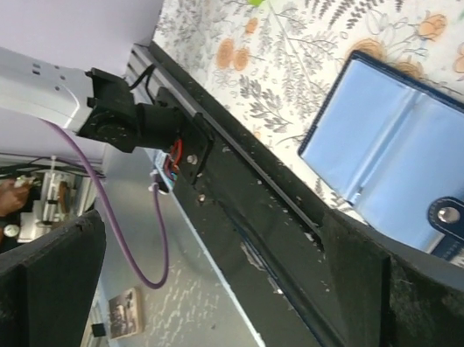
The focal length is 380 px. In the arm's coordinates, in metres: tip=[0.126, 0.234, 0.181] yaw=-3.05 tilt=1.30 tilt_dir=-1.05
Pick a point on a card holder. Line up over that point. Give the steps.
Card holder: pixel (419, 159)
Where the gripper would land: (433, 225)
Error right in the picture ≈ -0.005 m
Error up in the picture ≈ 0.043 m
Picture right, in the arm's axes = (cos(yaw), sin(yaw)) = (cos(-3.05), sin(-3.05)) = (-0.996, -0.091)
Picture up, in the arm's axes = (-sin(yaw), cos(yaw)) = (0.091, -0.996)
Move = error right × picture right + error up × picture up = -0.005 × (-0.996, -0.091) + 0.043 × (0.091, -0.996) = (0.009, -0.042) m
Target = tip + move = (0.126, 0.234) + (0.009, -0.042) = (0.135, 0.192) m
Distance to move = √(0.009² + (-0.042)²) = 0.043 m
Lined up to begin with (within 0.02 m)? 0.043 ≥ 0.02, so no
